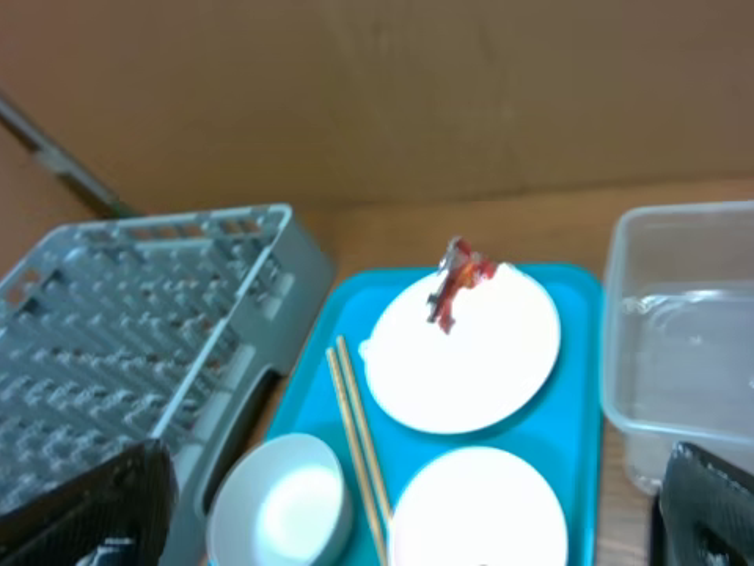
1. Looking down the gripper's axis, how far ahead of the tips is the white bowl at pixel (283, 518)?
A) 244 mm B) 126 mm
A
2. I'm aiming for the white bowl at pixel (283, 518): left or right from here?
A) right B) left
B
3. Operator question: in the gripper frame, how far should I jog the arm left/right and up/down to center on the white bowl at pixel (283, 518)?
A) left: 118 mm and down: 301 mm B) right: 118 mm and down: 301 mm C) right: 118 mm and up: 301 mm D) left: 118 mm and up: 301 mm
A
